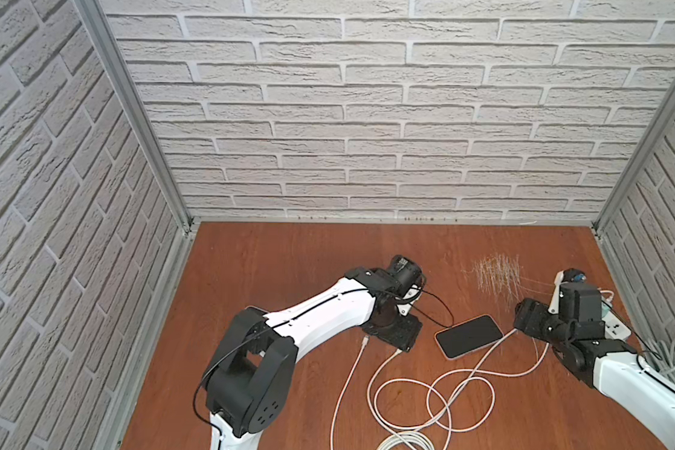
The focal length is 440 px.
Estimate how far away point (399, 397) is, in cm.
91.5
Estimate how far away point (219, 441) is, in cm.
56.8
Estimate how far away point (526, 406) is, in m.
0.904
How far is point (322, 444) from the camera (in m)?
0.852
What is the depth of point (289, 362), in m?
0.508
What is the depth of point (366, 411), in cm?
88.8
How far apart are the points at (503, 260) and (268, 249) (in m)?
0.622
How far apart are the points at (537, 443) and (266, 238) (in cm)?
81.8
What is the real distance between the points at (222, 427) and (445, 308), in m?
0.420
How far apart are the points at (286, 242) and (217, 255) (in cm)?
18.5
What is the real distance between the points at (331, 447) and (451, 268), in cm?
53.2
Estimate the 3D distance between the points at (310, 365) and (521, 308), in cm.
46.0
